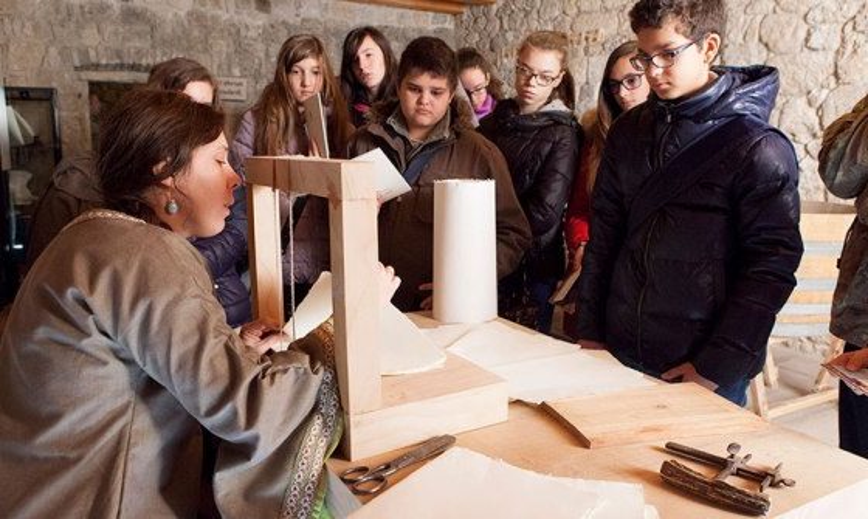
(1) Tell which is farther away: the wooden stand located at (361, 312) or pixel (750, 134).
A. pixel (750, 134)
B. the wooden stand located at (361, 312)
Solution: A
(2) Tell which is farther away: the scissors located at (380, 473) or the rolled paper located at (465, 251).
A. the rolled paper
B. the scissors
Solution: A
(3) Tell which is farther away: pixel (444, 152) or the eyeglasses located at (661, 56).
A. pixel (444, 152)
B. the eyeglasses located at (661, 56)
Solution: A
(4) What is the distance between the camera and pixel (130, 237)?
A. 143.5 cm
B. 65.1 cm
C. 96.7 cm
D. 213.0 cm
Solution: A
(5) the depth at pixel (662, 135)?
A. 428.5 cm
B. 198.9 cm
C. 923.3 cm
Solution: B
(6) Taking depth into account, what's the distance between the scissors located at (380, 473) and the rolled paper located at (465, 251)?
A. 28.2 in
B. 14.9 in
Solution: A
